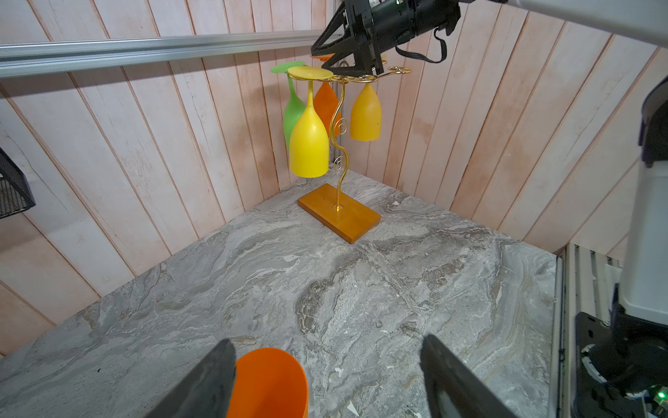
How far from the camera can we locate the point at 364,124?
575 millimetres

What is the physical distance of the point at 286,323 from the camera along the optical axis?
0.431 meters

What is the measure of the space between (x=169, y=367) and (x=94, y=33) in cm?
50.0

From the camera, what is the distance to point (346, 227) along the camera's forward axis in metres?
0.596

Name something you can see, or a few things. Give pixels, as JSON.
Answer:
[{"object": "yellow wine glass", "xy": [309, 145]}]

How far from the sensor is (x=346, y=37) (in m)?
0.353

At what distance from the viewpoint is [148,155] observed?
0.466m

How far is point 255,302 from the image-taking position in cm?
46.2

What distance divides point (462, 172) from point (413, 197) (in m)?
0.151

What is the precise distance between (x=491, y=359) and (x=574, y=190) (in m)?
0.445

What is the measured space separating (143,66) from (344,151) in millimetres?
420

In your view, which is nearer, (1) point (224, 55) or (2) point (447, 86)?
(1) point (224, 55)

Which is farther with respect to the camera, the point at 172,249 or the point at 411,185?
the point at 411,185

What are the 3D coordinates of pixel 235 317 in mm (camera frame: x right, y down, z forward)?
(-173, 179, 439)

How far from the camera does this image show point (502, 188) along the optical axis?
63.9cm

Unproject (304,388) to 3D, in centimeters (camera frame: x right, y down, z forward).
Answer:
(-2.2, 15.2, 22.0)

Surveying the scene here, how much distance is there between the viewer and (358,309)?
1.485 ft

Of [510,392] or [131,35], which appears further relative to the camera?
[131,35]
